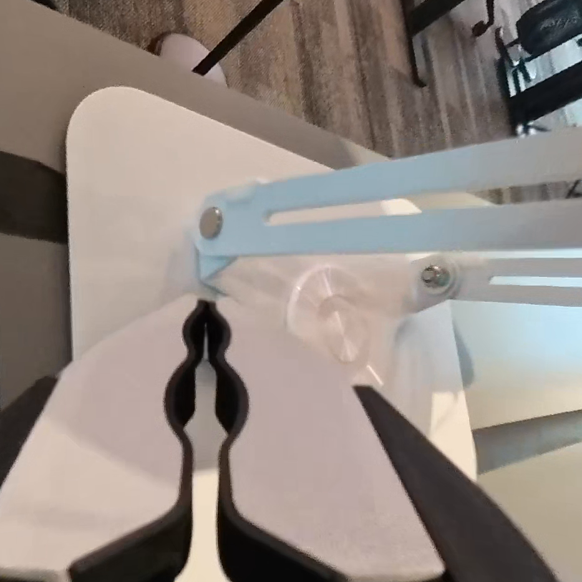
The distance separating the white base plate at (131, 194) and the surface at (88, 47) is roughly 5.3 centimeters.
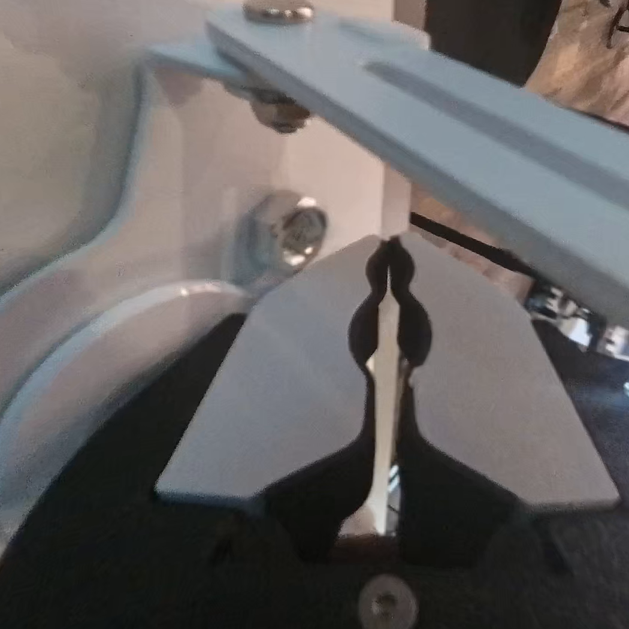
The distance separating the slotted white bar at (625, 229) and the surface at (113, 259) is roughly 7.7 centimeters.
